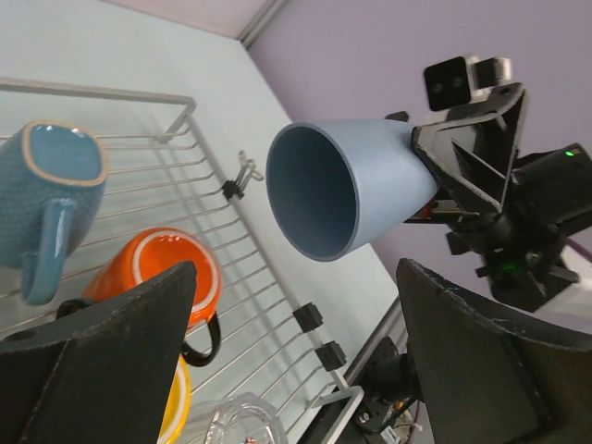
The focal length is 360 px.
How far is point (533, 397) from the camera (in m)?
0.062
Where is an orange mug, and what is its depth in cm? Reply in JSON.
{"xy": [157, 249], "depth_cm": 27.5}
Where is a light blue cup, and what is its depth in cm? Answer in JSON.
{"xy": [52, 162], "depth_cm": 22.7}
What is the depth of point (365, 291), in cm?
70.2
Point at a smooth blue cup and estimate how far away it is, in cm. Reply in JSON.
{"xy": [344, 190], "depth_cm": 23.5}
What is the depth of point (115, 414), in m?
0.085
